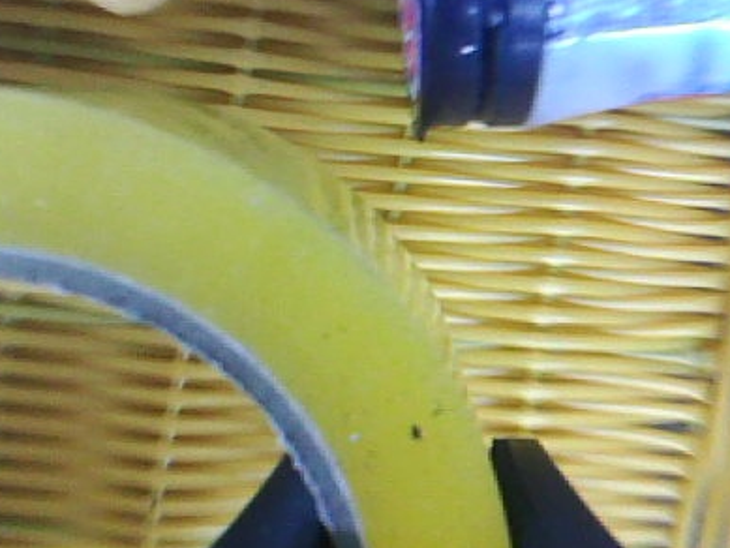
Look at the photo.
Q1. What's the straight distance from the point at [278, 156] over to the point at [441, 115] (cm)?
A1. 4.3 centimetres

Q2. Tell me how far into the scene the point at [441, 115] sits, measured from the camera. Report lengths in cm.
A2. 15.8 centimetres

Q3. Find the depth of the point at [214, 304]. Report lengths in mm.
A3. 83 millimetres

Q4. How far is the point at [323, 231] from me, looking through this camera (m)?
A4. 0.083 metres

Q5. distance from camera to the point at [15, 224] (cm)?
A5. 8.0 centimetres

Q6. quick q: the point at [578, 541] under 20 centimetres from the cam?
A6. Yes

